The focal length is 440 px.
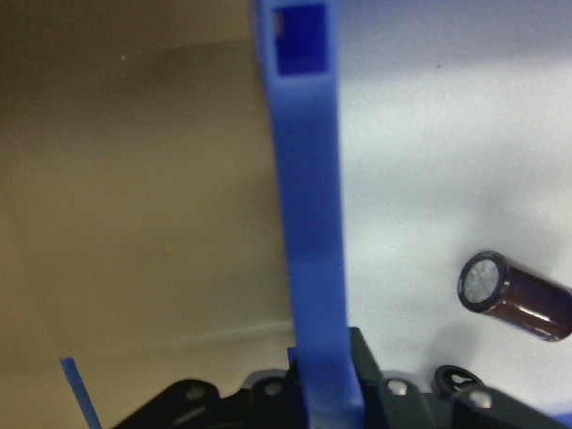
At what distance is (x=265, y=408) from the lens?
0.343ft

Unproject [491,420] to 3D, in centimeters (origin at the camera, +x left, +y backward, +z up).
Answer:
(-4.6, -9.7, -4.6)

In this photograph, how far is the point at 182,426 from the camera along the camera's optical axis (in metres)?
0.098

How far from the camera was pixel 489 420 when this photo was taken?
9.7 centimetres

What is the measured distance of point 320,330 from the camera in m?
0.096

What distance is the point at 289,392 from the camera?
0.109m

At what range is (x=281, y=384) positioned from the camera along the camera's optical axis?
0.372ft

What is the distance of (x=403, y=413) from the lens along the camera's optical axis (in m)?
0.101

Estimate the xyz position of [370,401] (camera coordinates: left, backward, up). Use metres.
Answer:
(-0.021, -0.110, -0.047)

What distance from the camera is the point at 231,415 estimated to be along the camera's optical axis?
4.05 inches

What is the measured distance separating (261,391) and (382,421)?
30 millimetres

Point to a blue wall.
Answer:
(310, 271)
